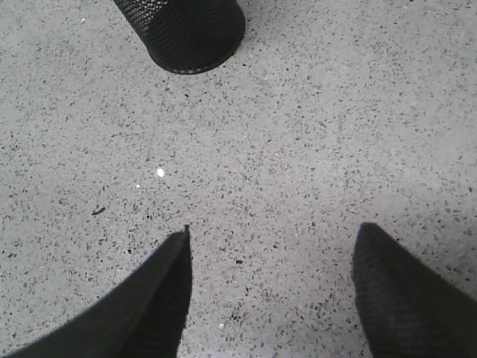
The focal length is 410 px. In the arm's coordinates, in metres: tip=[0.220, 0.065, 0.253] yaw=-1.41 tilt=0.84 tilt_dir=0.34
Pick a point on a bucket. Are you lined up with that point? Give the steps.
Bucket: at (168, 12)
Spot straight below the gripper: (323, 305)
Error right in the image: about -0.075 m
Error up in the image: about 0.168 m
Image right, in the arm's axes = (cos(yaw), sin(yaw)) = (cos(-1.41), sin(-1.41)) = (0.160, -0.987)
Image up, in the arm's axes = (-sin(yaw), cos(yaw)) = (0.987, 0.160)
Move = error right * image right + error up * image up = -0.075 * (0.160, -0.987) + 0.168 * (0.987, 0.160) = (0.154, 0.101) m
Target = tip + move = (0.220, 0.065) + (0.154, 0.101) = (0.374, 0.166) m
Length of the move = sqrt(0.154^2 + 0.101^2) = 0.184 m
Lined up (within 0.02 m)? 0.184 >= 0.02, so no
